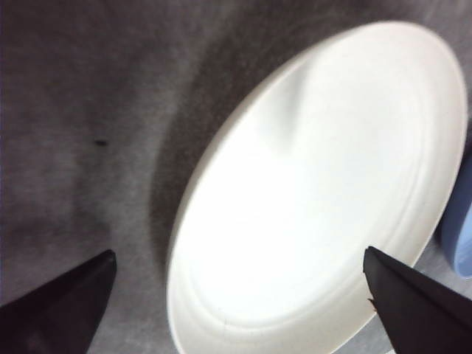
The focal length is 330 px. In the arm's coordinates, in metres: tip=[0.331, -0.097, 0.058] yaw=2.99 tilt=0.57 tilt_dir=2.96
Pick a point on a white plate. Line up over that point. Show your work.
White plate: at (335, 161)
Going straight down, the gripper lands at: (201, 219)
Gap right in the image ≈ 0.085 m
Gap up in the image ≈ 0.011 m
Image right, in the arm's axes = (cos(yaw), sin(yaw)) = (cos(2.99), sin(2.99)) = (-0.989, 0.151)
Image up, in the arm's axes = (-sin(yaw), cos(yaw)) = (-0.151, -0.989)
Move = gap right × image right + gap up × image up = 0.085 × (-0.989, 0.151) + 0.011 × (-0.151, -0.989) = (-0.086, 0.002) m
Target = tip + move = (0.331, -0.097) + (-0.086, 0.002) = (0.245, -0.095) m
Length of the move = √((-0.086)² + 0.002²) = 0.086 m
Lined up before the move (within 0.02 m)? 0.086 ≥ 0.02, so no
